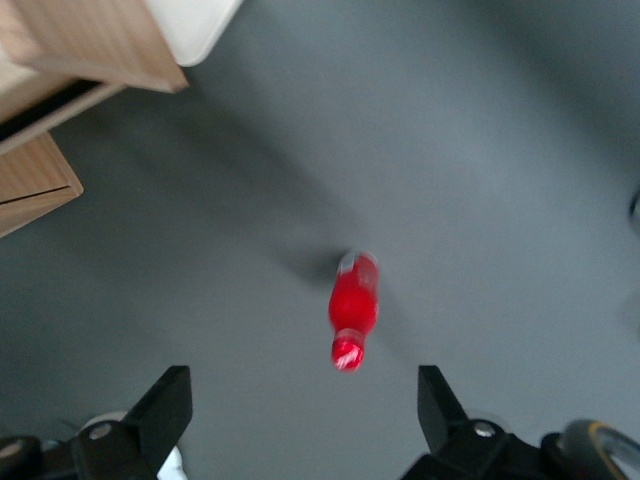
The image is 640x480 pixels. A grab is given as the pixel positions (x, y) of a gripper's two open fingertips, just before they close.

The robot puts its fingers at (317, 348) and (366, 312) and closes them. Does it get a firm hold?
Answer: Yes

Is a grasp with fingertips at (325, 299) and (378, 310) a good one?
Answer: No

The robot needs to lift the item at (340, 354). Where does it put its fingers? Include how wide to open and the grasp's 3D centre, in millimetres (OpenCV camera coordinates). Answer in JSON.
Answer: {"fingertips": [[323, 330], [376, 336]], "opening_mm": 49, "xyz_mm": [23, 86, 355]}

